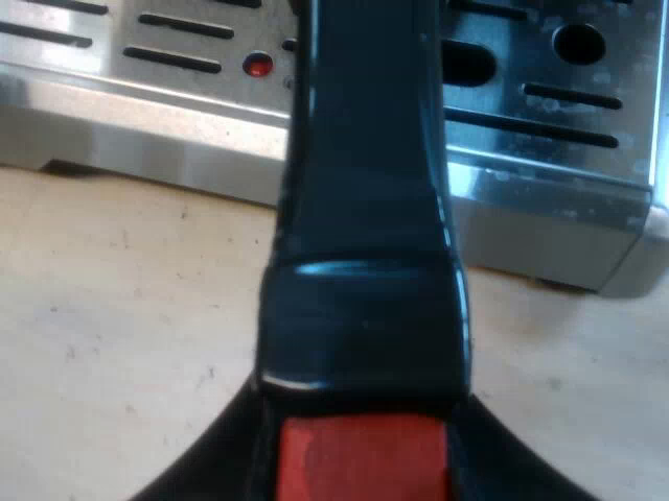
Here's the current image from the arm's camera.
I'm trying to tell which is farther from the camera, the handle at column 366, row 208 or pixel column 189, row 401.
pixel column 189, row 401

Quick one: depth of the drip tray at column 544, row 114 (mm)? No need to be exact. Number only.
220

Does the table at column 125, row 344 lie beyond 100mm of the camera? Yes or no?
yes

Which is nearer in depth, pixel column 161, row 94 or pixel column 159, row 216?
pixel column 161, row 94

